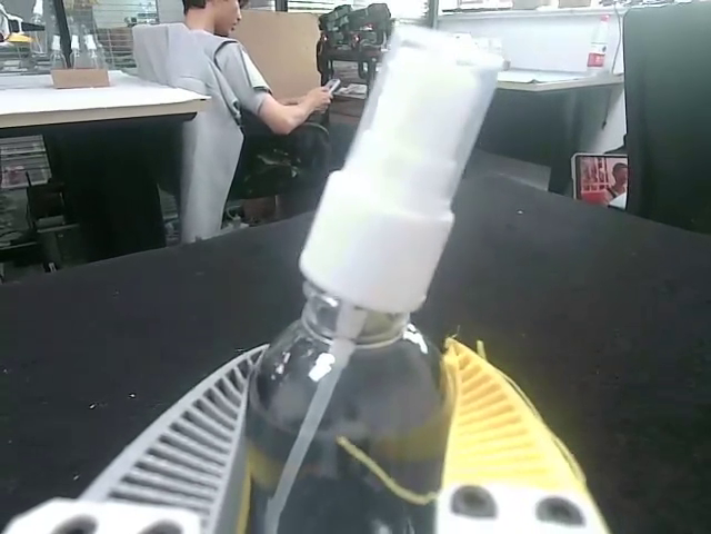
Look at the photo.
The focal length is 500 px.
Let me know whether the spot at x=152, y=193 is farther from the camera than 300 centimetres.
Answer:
no
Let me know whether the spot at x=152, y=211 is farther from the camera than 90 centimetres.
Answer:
yes
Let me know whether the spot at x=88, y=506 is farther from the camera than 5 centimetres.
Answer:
yes
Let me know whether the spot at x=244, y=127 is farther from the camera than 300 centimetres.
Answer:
no
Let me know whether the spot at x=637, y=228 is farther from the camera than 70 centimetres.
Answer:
no
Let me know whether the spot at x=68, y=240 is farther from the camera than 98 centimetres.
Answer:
yes
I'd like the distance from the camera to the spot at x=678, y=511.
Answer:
18 centimetres
